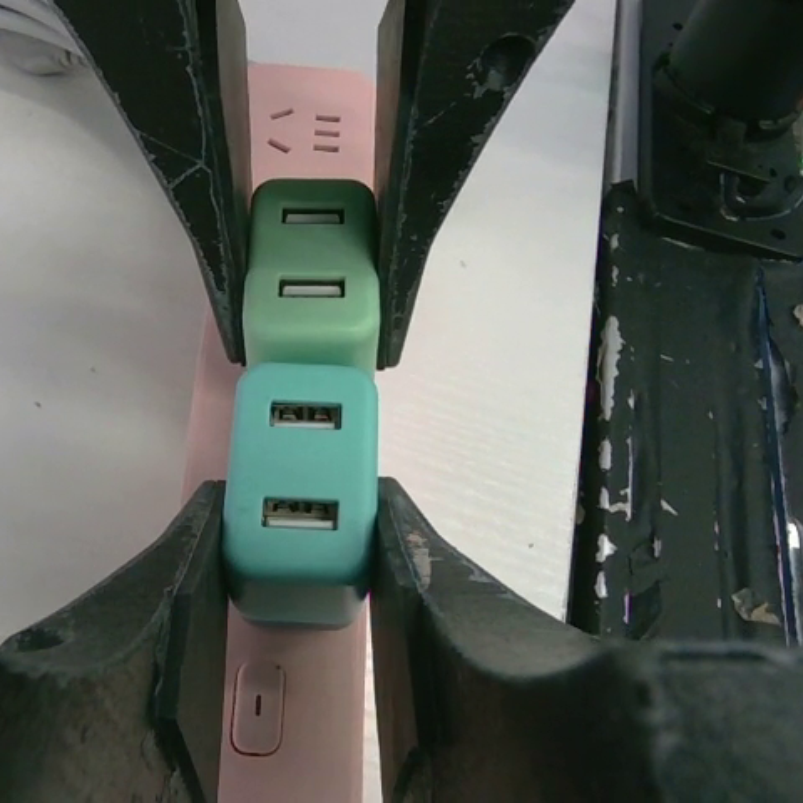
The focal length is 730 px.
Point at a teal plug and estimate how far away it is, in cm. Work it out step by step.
Location: (303, 469)
Edge pixels: (293, 624), (308, 365)
Apparent size = √((308 − 293)² + (624 − 365)²) = 259 px
Actual size ≈ 4.6 cm
Distance from the camera = focal length × actual size ÷ apparent size = 730 × 4.6 ÷ 259 = 13.0 cm
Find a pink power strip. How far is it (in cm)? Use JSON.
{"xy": [293, 695], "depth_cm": 14.6}
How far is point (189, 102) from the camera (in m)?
0.105
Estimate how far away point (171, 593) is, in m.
0.088
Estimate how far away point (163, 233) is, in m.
0.269
